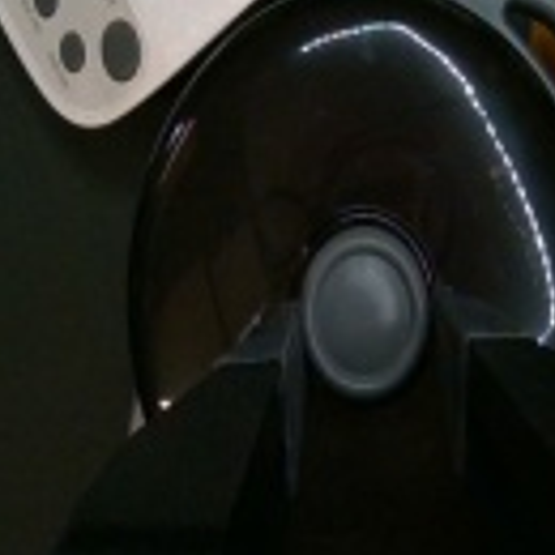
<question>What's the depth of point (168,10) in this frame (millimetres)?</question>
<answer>~189 millimetres</answer>
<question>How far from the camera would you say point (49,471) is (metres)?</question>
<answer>~0.231 metres</answer>
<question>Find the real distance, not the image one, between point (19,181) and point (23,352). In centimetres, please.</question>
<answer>~4.3 centimetres</answer>
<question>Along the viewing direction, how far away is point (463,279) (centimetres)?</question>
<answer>~13.9 centimetres</answer>
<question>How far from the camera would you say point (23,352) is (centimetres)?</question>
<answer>~23.1 centimetres</answer>
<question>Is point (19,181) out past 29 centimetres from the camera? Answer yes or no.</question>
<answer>no</answer>
